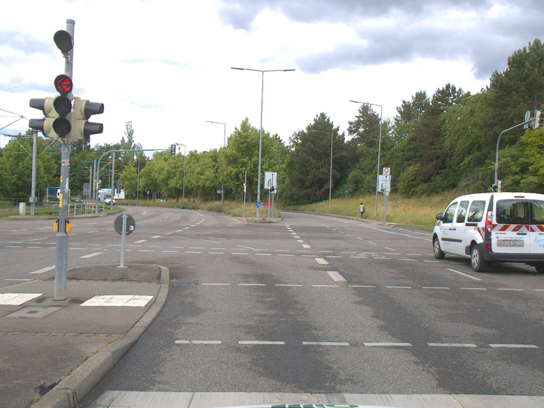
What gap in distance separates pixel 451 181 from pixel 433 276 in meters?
58.9

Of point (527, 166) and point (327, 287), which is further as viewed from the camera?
point (527, 166)

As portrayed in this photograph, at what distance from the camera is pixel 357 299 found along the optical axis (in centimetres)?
881

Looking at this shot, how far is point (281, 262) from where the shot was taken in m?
13.7

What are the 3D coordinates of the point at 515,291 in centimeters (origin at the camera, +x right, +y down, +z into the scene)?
(439, 150, 979)

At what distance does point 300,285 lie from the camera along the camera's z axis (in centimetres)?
1008

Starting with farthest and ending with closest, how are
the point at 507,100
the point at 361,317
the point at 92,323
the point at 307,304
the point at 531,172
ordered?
the point at 507,100
the point at 531,172
the point at 307,304
the point at 361,317
the point at 92,323

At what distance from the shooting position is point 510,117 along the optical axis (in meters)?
51.9

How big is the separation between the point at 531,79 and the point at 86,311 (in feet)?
172

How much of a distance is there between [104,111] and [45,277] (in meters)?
4.05

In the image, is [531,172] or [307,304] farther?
[531,172]

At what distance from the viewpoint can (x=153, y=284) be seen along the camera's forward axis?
9814 millimetres

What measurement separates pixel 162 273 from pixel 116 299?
249 cm

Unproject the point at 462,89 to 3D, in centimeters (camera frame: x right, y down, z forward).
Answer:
(2403, -1371, 6861)

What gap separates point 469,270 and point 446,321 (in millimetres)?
6199

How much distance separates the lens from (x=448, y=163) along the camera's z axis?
7002 centimetres

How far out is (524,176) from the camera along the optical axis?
1908 inches

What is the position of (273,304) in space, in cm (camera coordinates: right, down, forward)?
(2, 143, 818)

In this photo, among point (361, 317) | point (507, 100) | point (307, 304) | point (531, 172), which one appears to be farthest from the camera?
point (507, 100)

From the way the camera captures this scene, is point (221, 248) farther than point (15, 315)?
Yes

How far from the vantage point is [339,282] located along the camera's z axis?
10.5m

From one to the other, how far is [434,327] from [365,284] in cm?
345

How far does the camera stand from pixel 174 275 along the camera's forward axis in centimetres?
1102
